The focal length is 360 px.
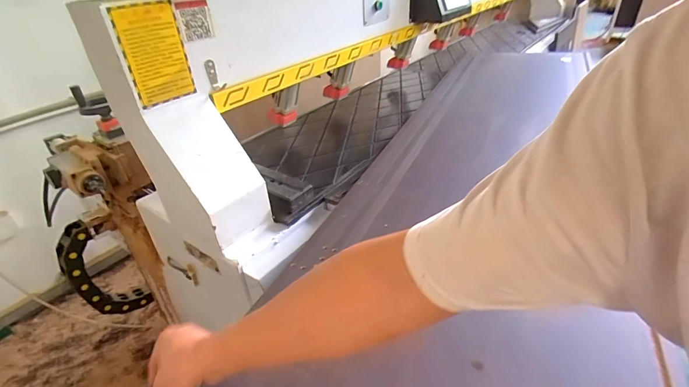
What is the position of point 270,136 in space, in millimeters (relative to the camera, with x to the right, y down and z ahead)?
(-259, -200, 1261)

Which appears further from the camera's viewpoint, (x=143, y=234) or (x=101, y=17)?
(x=143, y=234)

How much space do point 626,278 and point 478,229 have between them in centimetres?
8.9

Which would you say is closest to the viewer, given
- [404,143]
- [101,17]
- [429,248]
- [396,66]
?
[429,248]

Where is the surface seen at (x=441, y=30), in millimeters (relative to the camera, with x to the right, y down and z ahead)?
(496, -832, 1850)

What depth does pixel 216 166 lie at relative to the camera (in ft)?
2.477

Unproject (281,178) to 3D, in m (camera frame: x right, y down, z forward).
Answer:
(-0.161, -0.040, 0.931)

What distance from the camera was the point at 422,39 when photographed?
189.5cm

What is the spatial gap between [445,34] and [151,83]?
1.640 metres

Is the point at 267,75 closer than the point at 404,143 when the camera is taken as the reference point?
Yes

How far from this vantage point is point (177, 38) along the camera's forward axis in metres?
0.697

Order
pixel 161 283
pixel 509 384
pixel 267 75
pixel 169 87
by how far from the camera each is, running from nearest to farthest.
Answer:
pixel 509 384, pixel 169 87, pixel 267 75, pixel 161 283

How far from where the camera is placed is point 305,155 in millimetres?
1153

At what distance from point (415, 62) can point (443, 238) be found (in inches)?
71.99

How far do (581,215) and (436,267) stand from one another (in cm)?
10.0

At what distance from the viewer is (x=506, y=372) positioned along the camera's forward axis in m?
0.491

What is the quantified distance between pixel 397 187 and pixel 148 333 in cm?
140.9

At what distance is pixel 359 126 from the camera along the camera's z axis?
1.286 meters

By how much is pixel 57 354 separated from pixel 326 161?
151.3cm

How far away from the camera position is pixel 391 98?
5.031 feet

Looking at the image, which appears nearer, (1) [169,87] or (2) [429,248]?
(2) [429,248]

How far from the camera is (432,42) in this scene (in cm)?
191.9

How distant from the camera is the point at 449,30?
1.895 metres
